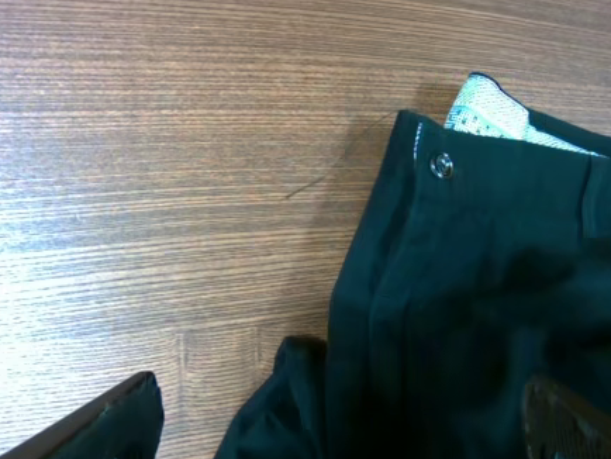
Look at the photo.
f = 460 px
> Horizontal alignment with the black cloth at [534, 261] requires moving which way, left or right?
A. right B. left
A
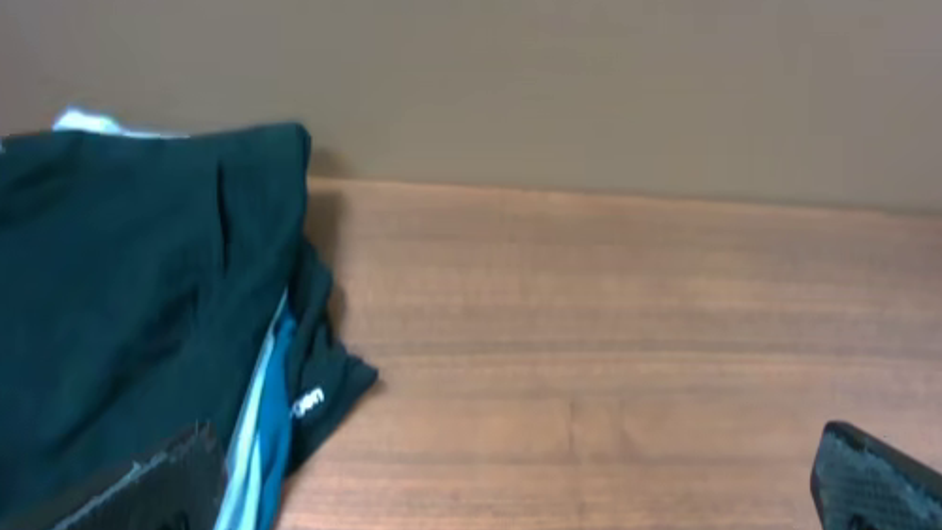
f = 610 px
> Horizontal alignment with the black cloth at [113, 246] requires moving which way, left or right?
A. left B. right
A
